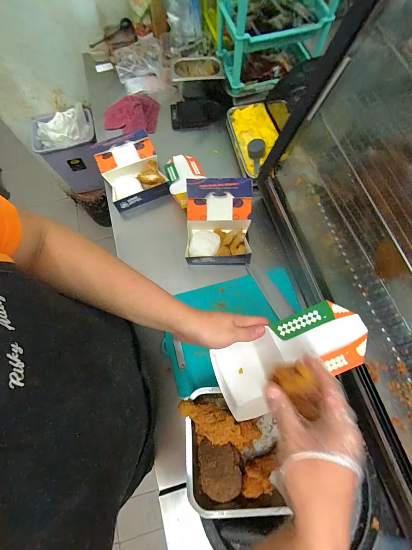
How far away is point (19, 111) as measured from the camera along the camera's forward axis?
1.112m

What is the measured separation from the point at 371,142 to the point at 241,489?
79.1 cm

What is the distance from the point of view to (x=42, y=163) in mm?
1479

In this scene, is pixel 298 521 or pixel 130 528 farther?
pixel 130 528

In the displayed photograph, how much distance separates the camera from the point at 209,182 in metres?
0.640

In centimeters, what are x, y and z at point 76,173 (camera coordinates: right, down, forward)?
(-66.7, -52.2, 127.3)

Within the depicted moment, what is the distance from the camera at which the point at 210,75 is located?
0.788 m

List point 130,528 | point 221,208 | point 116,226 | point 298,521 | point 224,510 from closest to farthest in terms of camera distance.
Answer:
point 298,521 < point 224,510 < point 221,208 < point 116,226 < point 130,528

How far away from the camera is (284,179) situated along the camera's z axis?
0.640 meters

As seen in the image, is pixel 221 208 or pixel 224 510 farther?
pixel 221 208

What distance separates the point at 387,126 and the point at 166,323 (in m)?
0.642

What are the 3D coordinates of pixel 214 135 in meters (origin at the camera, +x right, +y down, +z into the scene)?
(0.031, -0.487, 0.863)

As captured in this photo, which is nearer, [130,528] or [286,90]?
[286,90]

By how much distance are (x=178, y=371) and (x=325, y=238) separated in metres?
0.476

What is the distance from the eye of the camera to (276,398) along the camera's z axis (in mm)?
302

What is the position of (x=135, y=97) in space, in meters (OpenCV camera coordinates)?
(-0.250, -0.631, 0.880)

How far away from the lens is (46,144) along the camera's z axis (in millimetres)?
1129

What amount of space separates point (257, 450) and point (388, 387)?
0.932 ft

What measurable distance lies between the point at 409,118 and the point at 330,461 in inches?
26.99

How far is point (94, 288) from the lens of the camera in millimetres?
360

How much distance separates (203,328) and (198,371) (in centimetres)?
28.1

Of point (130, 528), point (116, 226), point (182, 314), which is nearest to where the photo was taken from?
point (182, 314)

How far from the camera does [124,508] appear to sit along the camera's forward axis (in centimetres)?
116.8
